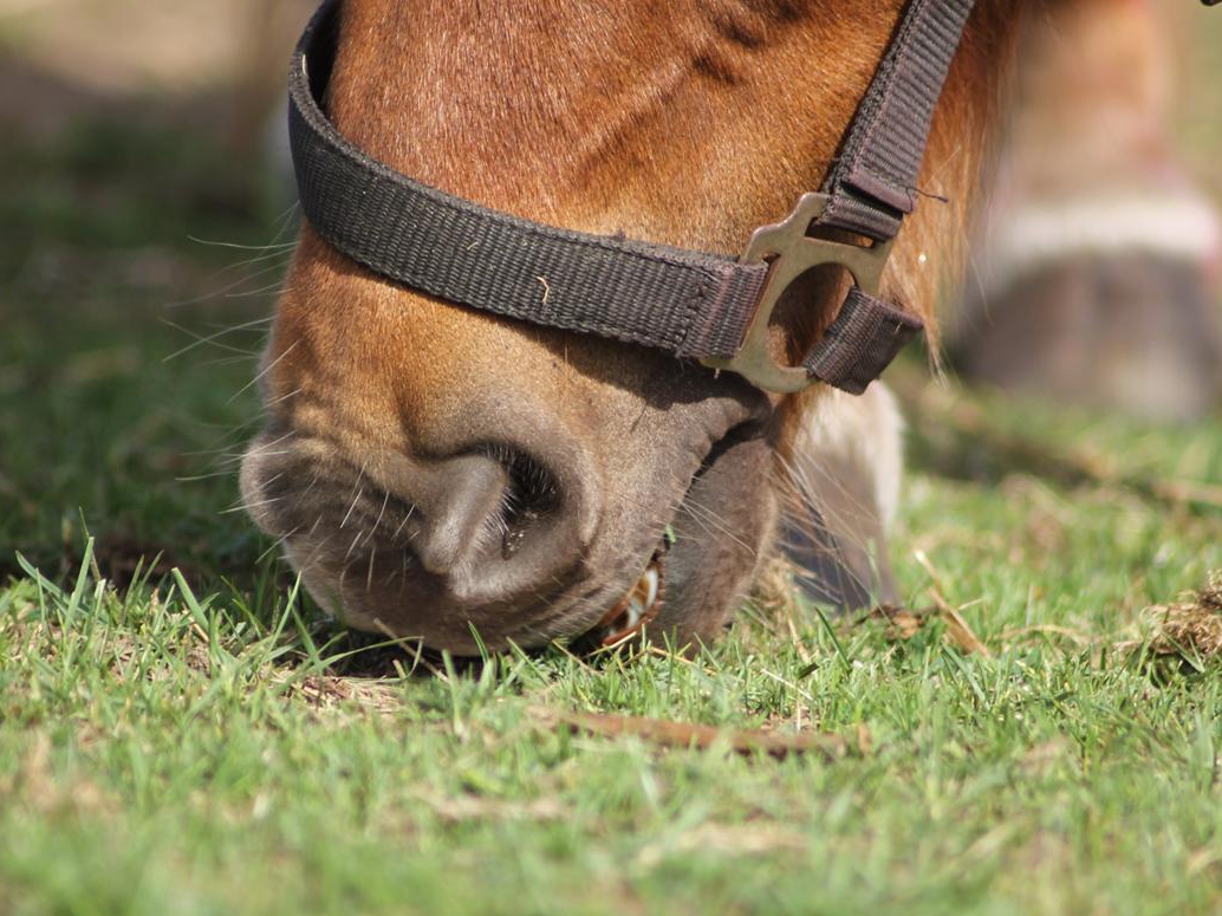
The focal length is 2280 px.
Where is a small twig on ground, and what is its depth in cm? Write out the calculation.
Position in the image: (702, 735)
Edges: (541, 716), (851, 749)
Size in pixels = √((851 - 541)² + (749 - 716)²) = 312 px
Actual size ≈ 9.5 cm
Distance from the camera = focal length · actual size / size in pixels = 2280 · 9.5 / 312 = 69.4 cm
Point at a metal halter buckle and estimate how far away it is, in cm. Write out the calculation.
Position in the image: (784, 274)
Edges: (745, 377), (826, 196)
Size in pixels = √((826 - 745)² + (377 - 196)²) = 198 px
Actual size ≈ 6.4 cm
Distance from the camera = focal length · actual size / size in pixels = 2280 · 6.4 / 198 = 73.7 cm
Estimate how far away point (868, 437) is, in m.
0.963
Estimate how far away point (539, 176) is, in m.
0.717
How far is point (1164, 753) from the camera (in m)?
0.702
